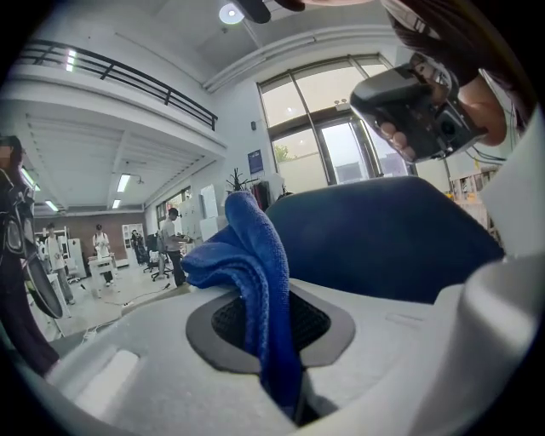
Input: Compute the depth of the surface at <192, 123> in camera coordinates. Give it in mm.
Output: Approx. 1845 mm.
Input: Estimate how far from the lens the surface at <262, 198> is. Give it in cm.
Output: Approx. 210.2 cm.
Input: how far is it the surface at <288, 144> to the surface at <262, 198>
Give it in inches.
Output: Approx. 56.8 in.
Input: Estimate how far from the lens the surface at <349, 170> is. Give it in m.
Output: Approx. 2.101 m.
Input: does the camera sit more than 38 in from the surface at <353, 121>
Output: Yes.
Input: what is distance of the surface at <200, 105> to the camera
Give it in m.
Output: Approx. 2.464 m.
